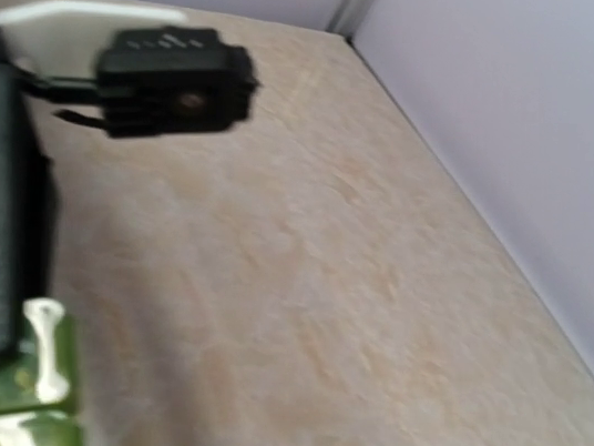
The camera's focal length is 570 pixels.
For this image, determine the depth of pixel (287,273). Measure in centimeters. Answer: around 47 centimeters
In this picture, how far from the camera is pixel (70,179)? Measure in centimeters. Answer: around 43 centimeters
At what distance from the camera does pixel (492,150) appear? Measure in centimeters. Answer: around 70 centimeters
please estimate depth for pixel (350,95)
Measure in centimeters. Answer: around 74 centimeters
